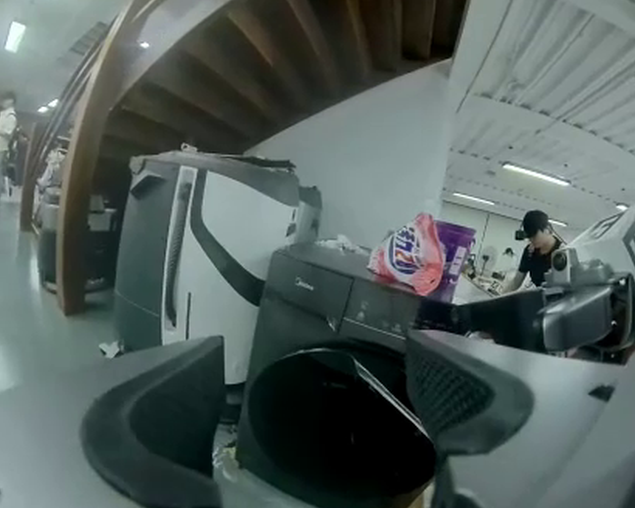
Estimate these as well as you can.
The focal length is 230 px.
Input: Check if the control panel at (352, 312) is closer to camera than point (132, 87).
[A] No [B] Yes
Output: B
Input: Say how much deeper point (172, 82) sits than point (186, 166).
[A] 316 millimeters [B] 148 millimeters [C] 677 millimeters
Output: A
Input: Estimate the distance from the camera to point (394, 378).
[A] 441 millimeters [B] 269 millimeters
Output: A
Input: I'd like the distance from the camera to point (408, 242).
[A] 513 millimeters [B] 917 millimeters [C] 286 millimeters
Output: A
Input: Relative to the camera, is point (174, 175) nearer than point (265, 137)?
[A] No [B] Yes
Output: B
Input: How far are the control panel at (352, 312) and point (394, 378) from each other?
[A] 43 millimeters [B] 83 millimeters [C] 161 millimeters [D] 22 millimeters
Output: C
